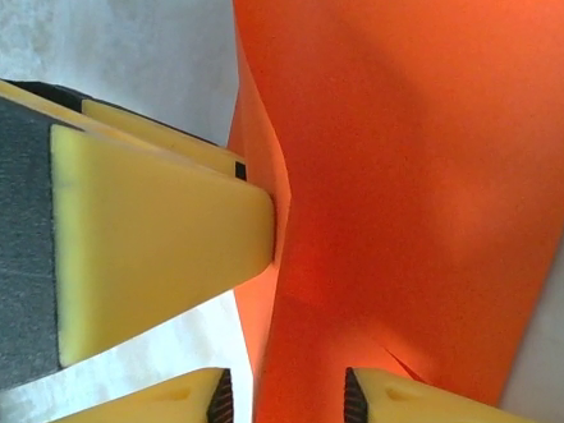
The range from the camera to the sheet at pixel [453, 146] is 3.7 inches.
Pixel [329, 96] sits 4.7 inches from the camera.
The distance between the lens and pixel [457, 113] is 3.7 inches.
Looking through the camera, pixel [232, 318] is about 6.0 inches away.
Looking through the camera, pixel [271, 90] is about 5.3 inches away.
